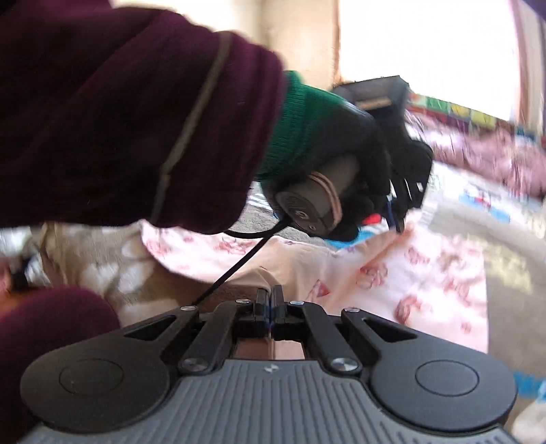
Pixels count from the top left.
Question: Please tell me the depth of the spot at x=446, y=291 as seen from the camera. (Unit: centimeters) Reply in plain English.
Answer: The spot at x=446, y=291 is at a depth of 24.2 cm.

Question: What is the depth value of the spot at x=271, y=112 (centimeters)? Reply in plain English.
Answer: The camera is separated from the spot at x=271, y=112 by 11.8 cm.

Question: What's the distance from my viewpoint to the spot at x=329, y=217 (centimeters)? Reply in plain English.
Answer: The estimated depth of the spot at x=329, y=217 from the camera is 16.2 cm.

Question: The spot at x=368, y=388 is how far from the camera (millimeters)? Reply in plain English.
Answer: The camera is separated from the spot at x=368, y=388 by 46 mm.

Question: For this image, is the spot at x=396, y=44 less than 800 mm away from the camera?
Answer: No

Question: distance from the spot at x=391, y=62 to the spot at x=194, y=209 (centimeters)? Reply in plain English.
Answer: The actual distance between the spot at x=391, y=62 and the spot at x=194, y=209 is close to 207.5 cm.

